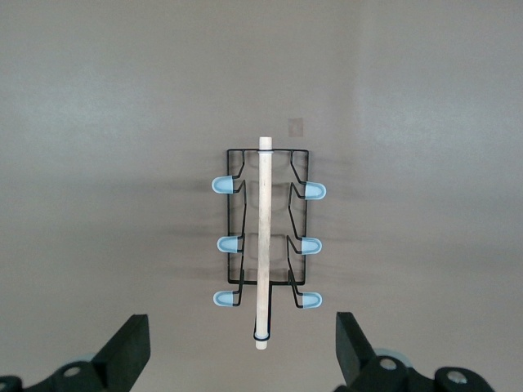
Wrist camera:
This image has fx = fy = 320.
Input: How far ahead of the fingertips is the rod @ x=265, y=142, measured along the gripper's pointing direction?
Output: 0.190m.
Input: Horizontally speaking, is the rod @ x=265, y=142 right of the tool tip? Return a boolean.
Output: True
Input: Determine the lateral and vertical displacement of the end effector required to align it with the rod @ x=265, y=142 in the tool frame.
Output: Right by 0.012m, up by 0.108m.
